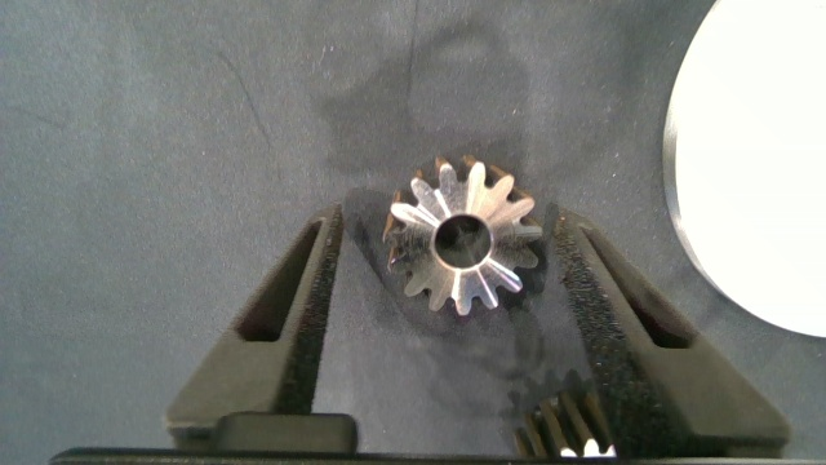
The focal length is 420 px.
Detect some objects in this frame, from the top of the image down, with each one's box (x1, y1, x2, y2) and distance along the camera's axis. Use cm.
white round disc: [665, 0, 826, 337]; 12.1 cm
metal gear: [383, 156, 542, 315]; 13.2 cm
metal gear: [515, 390, 617, 459]; 14.3 cm

